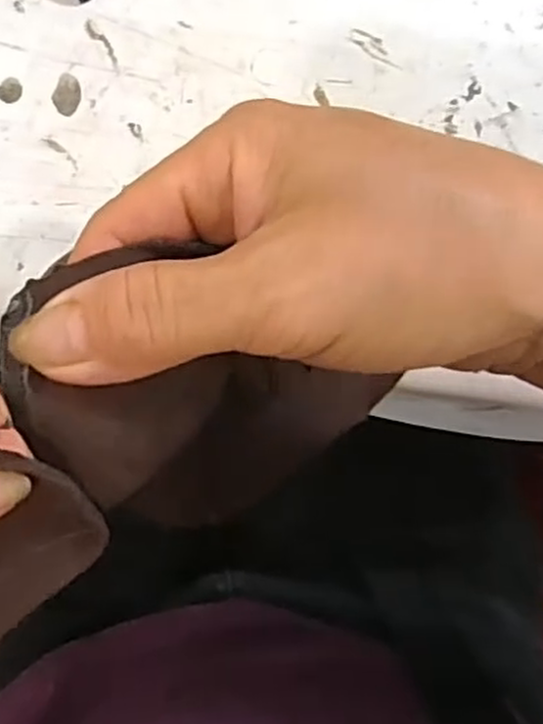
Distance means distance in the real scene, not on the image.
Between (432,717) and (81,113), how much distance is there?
0.29 m

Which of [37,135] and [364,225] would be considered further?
[37,135]

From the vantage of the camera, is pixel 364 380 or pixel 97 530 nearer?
pixel 97 530

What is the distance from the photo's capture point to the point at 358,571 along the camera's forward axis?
42.3 centimetres

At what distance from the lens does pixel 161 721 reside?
1.142 ft

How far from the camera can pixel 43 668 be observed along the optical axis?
15.13 inches

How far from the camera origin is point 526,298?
148 millimetres

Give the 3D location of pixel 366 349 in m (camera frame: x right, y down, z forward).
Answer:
(0.019, -0.003, 0.150)

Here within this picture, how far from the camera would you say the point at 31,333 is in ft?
0.53

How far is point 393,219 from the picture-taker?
0.14 metres

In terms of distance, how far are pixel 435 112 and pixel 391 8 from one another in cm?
4.3

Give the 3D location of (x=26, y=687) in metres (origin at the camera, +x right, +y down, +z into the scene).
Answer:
(-0.112, 0.145, 0.381)

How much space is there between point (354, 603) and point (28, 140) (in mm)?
279

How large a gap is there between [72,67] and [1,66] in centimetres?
2.6

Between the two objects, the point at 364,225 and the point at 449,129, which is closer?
the point at 364,225

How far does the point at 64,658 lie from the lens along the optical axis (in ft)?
1.26

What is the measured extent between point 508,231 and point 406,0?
17.0cm

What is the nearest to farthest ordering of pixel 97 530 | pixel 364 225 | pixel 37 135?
pixel 364 225, pixel 97 530, pixel 37 135

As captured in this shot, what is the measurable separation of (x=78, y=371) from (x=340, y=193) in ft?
0.22

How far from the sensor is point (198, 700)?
0.35 metres

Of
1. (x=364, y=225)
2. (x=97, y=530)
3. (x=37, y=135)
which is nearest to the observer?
(x=364, y=225)

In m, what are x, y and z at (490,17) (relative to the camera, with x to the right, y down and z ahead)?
(0.084, -0.132, 0.273)

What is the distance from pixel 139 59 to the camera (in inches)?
10.62
